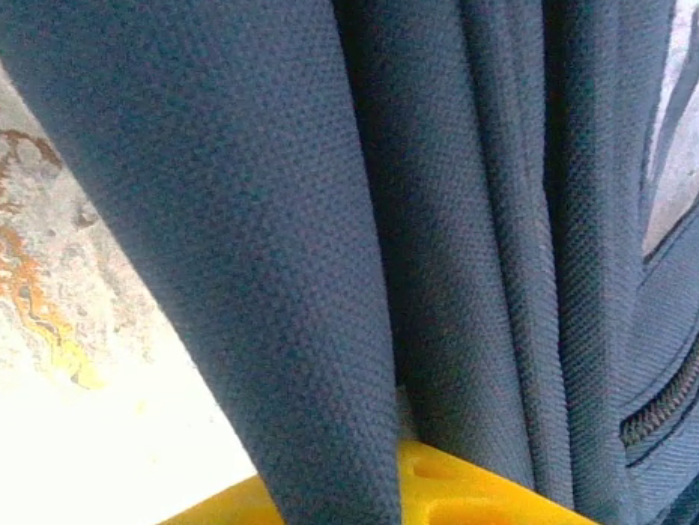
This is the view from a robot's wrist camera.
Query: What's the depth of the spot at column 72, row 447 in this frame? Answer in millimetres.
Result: The camera sees the spot at column 72, row 447 at a depth of 128 millimetres.
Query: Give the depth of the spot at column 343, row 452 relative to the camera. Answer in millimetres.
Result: From the viewpoint of this photo, the spot at column 343, row 452 is 64 millimetres away.
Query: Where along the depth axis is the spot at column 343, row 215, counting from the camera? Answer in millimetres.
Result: The spot at column 343, row 215 lies at roughly 66 millimetres from the camera.
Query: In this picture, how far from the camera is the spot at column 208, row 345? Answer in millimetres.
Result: As far as I can tell, the spot at column 208, row 345 is 64 millimetres from the camera.
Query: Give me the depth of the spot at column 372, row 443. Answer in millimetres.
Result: The picture puts the spot at column 372, row 443 at a depth of 65 millimetres.
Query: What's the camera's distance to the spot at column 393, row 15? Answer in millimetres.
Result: The estimated depth of the spot at column 393, row 15 from the camera is 77 millimetres.
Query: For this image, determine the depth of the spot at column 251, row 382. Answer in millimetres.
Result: The range from the camera to the spot at column 251, row 382 is 63 millimetres.
